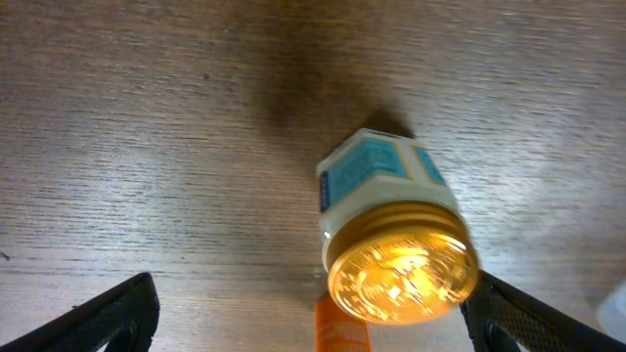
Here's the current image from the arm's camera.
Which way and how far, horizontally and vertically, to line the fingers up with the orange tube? 1.4 centimeters right, 5.8 centimeters down
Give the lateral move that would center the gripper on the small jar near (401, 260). 2.2 centimeters right
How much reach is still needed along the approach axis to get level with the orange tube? 3.0 centimeters
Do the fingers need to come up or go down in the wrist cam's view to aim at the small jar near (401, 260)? up
